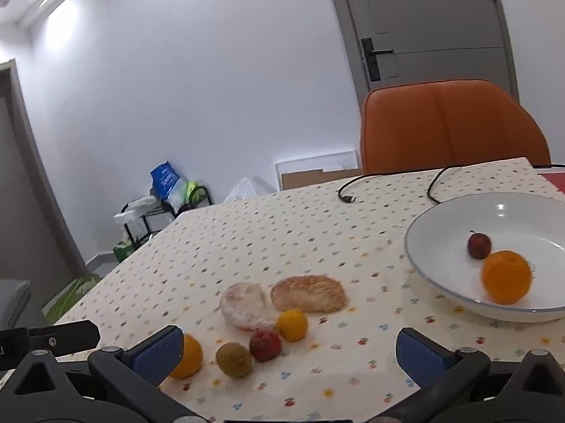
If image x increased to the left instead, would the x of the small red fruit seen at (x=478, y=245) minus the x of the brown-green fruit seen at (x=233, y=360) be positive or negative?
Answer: negative
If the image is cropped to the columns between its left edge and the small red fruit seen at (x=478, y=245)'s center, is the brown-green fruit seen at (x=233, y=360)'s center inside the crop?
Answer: yes
